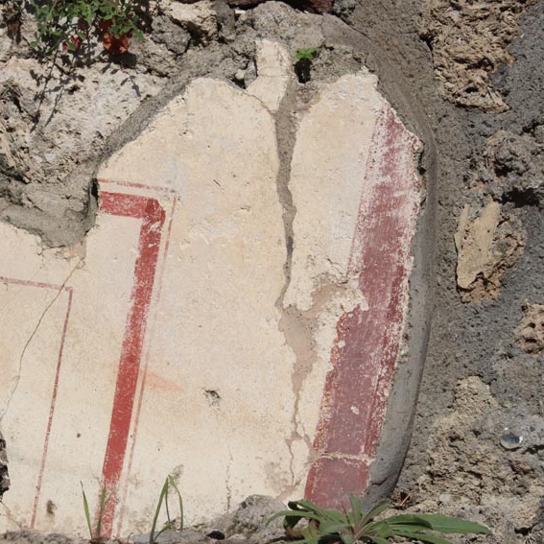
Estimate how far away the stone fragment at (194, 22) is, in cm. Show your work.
Edge pixels: (169, 2), (217, 34)
Real size ~ 14.7 cm
Apparent size = sqrt((217 - 169)**2 + (34 - 2)**2) = 58 px
Focal length ~ 930 px
Distance = focal length * real size / apparent size = 930 * 14.7 / 58 = 235.7 cm
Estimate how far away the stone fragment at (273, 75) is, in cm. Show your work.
Edge pixels: (279, 42), (265, 106)
Real size ~ 16.3 cm
Apparent size = sqrt((279 - 265)**2 + (106 - 42)**2) = 66 px
Distance = focal length * real size / apparent size = 930 * 16.3 / 66 = 229.7 cm
